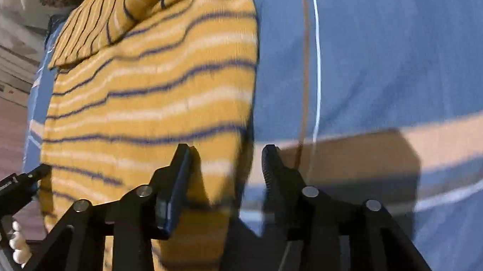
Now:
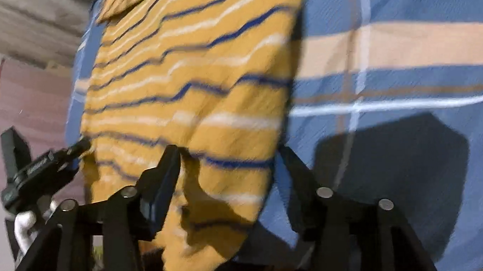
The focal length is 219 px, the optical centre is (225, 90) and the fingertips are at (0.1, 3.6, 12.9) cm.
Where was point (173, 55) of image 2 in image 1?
[120, 135]
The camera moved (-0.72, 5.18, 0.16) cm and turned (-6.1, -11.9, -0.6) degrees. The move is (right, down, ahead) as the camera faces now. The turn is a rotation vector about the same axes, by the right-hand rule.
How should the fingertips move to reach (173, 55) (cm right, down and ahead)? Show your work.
Match in image 1: (120, 135)
Lens distortion: too large to triangulate
Estimated depth ≈ 18.6 cm
Right of the camera ≈ -4.6 cm
Down from the camera ≈ -3.0 cm
Offset = (right, down, depth) − fingertips = (-4.6, -3.0, 18.6) − (0.1, 3.6, 12.9) = (-4.7, -6.6, 5.7) cm
Between the fingers? no
